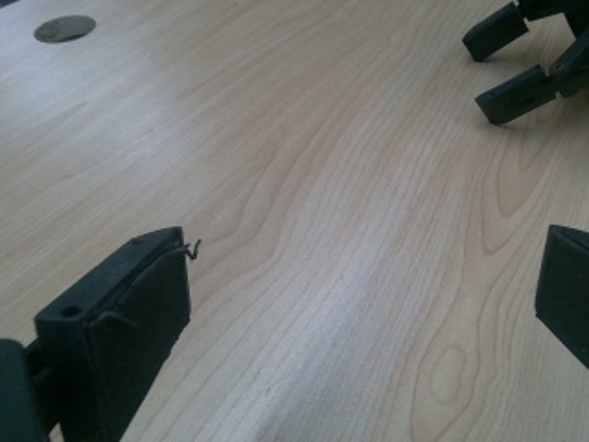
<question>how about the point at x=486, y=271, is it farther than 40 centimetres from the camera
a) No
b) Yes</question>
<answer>a</answer>
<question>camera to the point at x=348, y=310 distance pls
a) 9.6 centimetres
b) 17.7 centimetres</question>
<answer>b</answer>
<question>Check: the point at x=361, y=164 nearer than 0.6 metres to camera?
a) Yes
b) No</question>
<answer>a</answer>
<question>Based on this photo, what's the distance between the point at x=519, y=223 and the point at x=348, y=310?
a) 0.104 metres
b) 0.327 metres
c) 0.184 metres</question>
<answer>a</answer>
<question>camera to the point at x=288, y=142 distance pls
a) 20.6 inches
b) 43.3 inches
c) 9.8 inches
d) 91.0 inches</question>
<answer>c</answer>
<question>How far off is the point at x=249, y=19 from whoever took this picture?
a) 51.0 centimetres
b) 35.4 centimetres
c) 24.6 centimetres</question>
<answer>b</answer>
